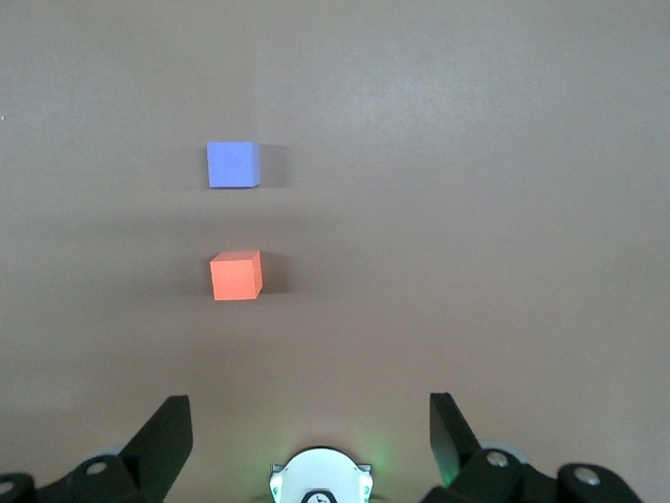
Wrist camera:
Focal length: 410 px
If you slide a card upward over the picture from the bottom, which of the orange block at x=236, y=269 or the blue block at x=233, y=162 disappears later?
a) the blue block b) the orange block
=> a)
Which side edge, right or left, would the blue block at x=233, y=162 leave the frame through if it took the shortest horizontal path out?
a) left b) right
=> a)
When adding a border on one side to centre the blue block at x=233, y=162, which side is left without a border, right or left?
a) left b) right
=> b)
